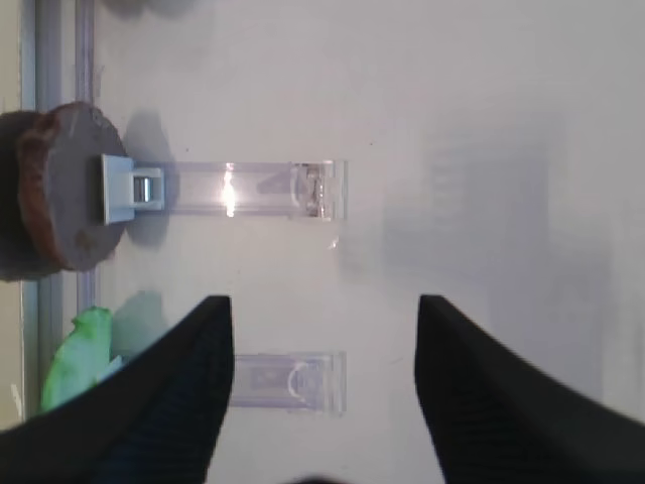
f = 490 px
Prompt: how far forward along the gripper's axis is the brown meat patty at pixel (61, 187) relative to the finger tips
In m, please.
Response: 0.133 m

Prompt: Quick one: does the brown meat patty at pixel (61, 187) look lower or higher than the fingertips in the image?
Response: Higher

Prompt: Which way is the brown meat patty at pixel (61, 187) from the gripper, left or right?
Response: Left

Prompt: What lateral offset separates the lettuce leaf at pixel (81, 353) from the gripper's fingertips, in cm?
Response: Left by 12.9 cm

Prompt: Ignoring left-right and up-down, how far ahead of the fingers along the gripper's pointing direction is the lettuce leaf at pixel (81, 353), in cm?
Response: 11.8 cm

